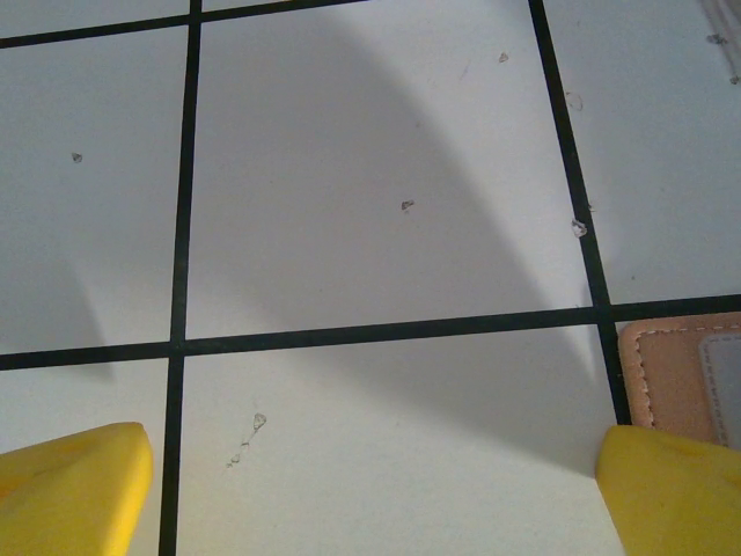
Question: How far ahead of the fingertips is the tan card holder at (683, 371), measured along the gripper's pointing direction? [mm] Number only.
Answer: 9

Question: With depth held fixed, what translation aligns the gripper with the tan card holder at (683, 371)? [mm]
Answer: 65 to the right / 12 up

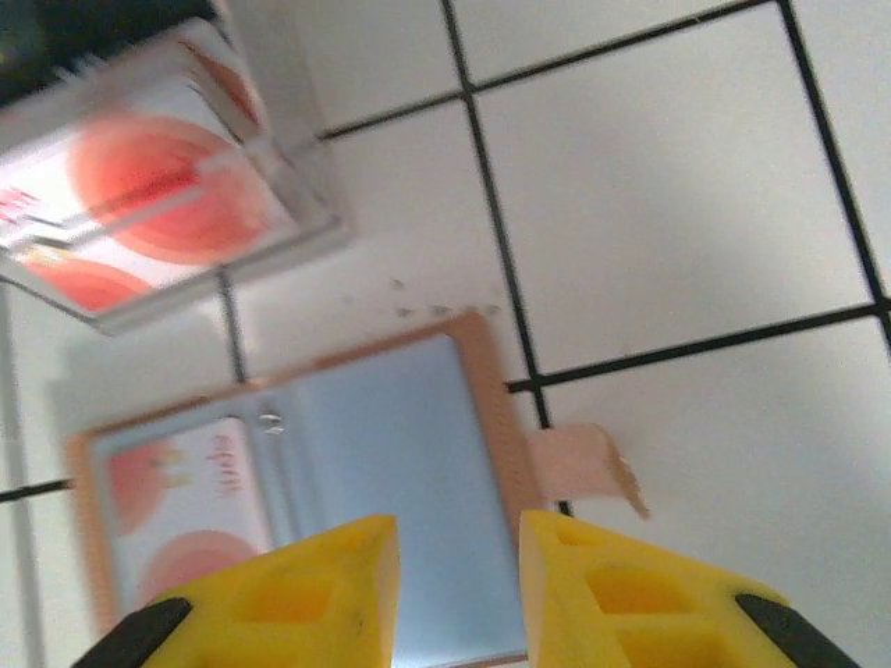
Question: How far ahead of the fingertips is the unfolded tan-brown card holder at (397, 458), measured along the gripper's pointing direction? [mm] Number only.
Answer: 72

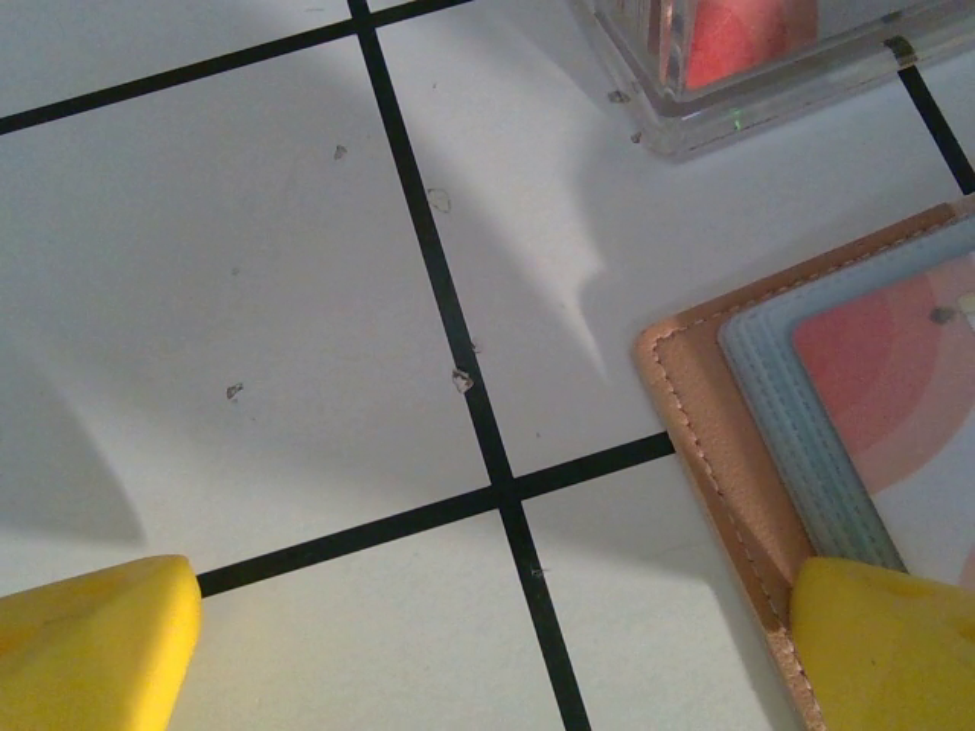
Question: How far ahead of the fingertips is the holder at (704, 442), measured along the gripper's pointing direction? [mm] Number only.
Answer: 16

